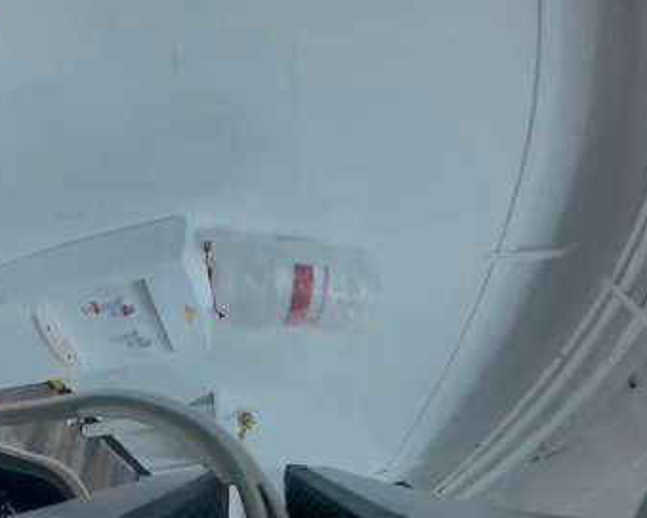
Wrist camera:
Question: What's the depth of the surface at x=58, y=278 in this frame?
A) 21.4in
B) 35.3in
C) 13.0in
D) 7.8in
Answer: A

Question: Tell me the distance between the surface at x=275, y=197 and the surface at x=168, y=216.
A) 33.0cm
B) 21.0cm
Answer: A

